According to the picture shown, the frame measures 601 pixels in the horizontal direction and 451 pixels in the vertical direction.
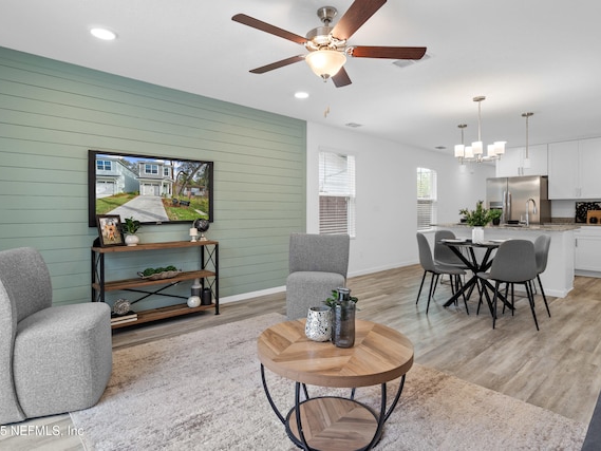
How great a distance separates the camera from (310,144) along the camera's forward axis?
556 centimetres

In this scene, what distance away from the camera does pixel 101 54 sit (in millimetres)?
3199

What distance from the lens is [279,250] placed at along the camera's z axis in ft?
16.9

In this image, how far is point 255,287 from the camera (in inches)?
192

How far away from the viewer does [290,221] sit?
17.3ft

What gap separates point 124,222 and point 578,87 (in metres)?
5.22

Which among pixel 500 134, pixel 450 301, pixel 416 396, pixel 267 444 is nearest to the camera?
pixel 267 444

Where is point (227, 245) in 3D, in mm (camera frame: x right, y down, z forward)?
(-954, 262, 4591)

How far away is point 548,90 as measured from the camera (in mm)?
4006

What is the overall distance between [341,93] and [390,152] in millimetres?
3154

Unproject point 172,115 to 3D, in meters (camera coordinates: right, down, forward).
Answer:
(-1.49, -1.28, 4.10)

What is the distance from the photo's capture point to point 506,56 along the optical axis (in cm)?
317

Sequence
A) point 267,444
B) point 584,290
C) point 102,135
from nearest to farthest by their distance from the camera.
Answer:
point 267,444 < point 102,135 < point 584,290

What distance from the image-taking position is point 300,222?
5399 millimetres

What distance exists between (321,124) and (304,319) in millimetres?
4125

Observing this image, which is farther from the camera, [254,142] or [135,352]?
[254,142]

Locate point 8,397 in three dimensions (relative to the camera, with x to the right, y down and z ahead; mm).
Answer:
(-1624, 959, 1973)

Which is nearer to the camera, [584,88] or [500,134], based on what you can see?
[584,88]

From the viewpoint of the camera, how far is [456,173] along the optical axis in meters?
9.02

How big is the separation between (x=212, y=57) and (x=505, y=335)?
3.84m

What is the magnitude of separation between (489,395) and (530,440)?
0.44 m

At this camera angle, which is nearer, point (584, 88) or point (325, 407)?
point (325, 407)

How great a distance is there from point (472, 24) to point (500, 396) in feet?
8.73
